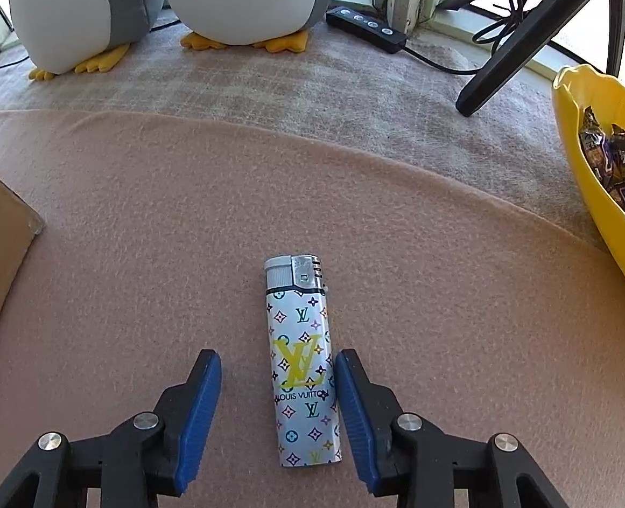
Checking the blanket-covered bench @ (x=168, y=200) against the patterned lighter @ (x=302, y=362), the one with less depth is the patterned lighter.
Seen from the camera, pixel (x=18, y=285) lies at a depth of 5 inches.
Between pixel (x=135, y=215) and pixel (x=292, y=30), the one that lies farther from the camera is pixel (x=292, y=30).
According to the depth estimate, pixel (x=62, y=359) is 5 inches from the camera.
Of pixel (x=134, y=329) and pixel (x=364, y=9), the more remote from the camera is pixel (x=364, y=9).
